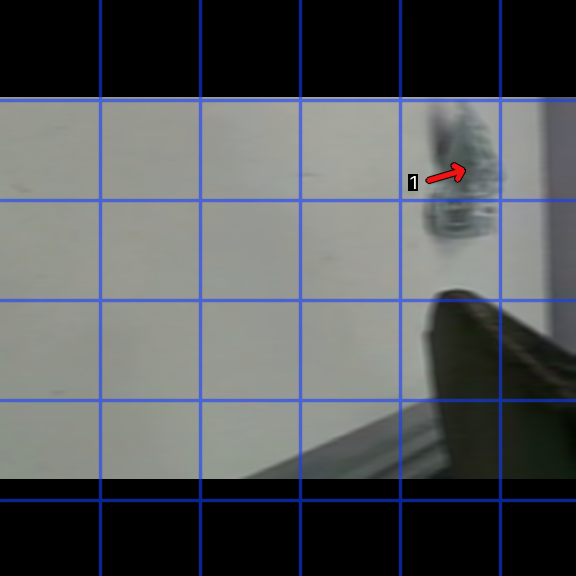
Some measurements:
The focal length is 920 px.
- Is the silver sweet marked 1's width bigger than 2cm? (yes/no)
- Yes.
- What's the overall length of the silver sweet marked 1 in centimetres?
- 8.3cm.
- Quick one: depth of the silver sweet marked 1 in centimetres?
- 62.7cm.
